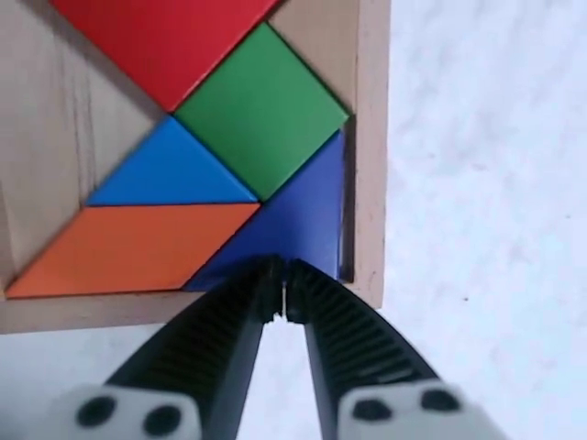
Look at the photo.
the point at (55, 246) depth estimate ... 0.113 meters
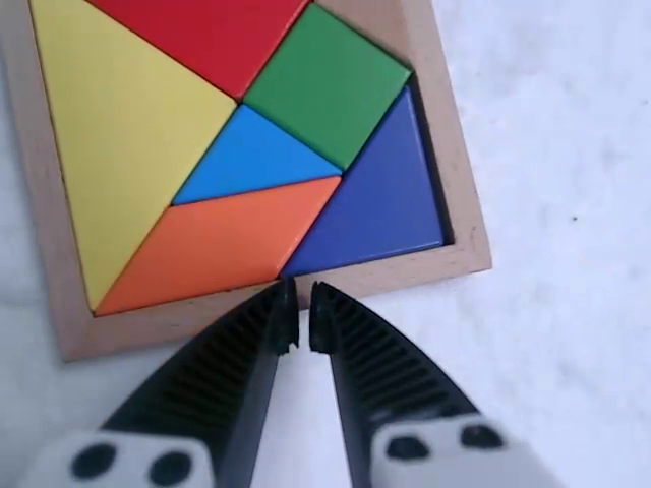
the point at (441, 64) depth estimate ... 0.133 meters
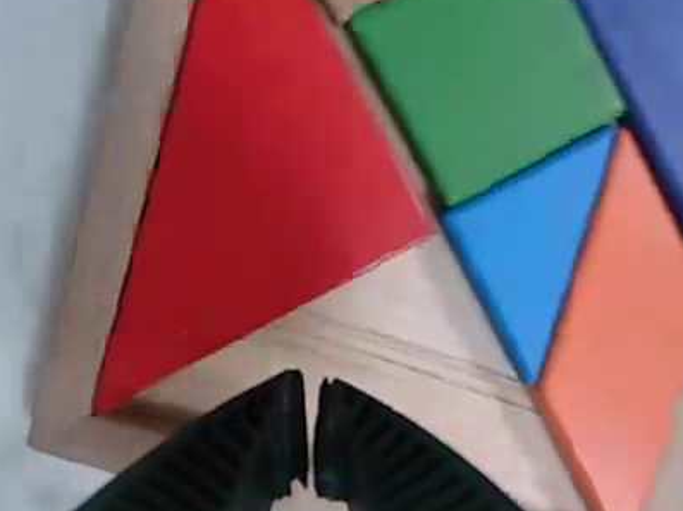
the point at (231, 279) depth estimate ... 0.135 meters
